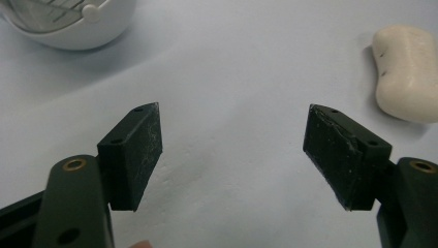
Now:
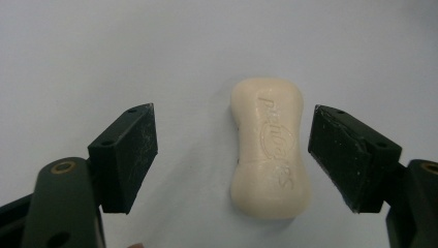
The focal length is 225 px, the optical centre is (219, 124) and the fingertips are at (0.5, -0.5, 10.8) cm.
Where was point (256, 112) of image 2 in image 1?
[406, 39]
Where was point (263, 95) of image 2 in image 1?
[411, 31]
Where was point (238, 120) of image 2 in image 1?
[385, 47]
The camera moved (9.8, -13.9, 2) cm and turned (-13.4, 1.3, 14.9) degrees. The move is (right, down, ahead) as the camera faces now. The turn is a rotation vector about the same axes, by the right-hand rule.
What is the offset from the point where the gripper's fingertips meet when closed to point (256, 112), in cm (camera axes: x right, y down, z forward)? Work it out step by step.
In image 1: (406, 39)
Lens distortion: small
With the camera's turn undone = (406, 39) rotated by (13.4, -1.3, -14.9) degrees = (387, -80)
Shift in y = -80 - 112 = -192 px
Pixels from centre = -80 - 124 = -204 px
Depth = (focal length × move down - pixels from centre × move ahead) / shift = (225 × (-13.9) - (-204) × 2) / (-192) = (-3127.5 - (-408)) / (-192) = -2719.5 / (-192) = 14.2 cm
Right of the camera = (x - centre x) × depth / focal length = (256 - 219) × 14.2 / 225 = 2.3 cm
Down from the camera = (y - centre y) × depth / focal length = (112 - 124) × 14.2 / 225 = -0.8 cm
From the fingertips = (right, down, depth) - fingertips = (2.3, -0.8, 14.2) - (0.5, -0.5, 10.8) = (1.8, -0.3, 3.4) cm
Between the fingers? no
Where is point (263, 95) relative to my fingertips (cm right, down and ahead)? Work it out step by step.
In image 1: (411, 31)
Lens distortion: small
With the camera's turn undone = (411, 31) rotated by (13.4, -1.3, -14.9) degrees = (392, -92)
Shift in y = -92 - 95 = -187 px
Pixels from centre = -92 - 124 = -216 px
Depth = (focal length × move down - pixels from centre × move ahead) / shift = (225 × (-13.9) - (-216) × 2) / (-187) = (-3127.5 - (-432)) / (-187) = -2695.5 / (-187) = 14.4 cm
Right of the camera = (x - centre x) × depth / focal length = (263 - 219) × 14.4 / 225 = 2.8 cm
Down from the camera = (y - centre y) × depth / focal length = (95 - 124) × 14.4 / 225 = -1.9 cm
From the fingertips = (right, down, depth) - fingertips = (2.8, -1.9, 14.4) - (0.5, -0.5, 10.8) = (2.3, -1.4, 3.6) cm
Between the fingers? no
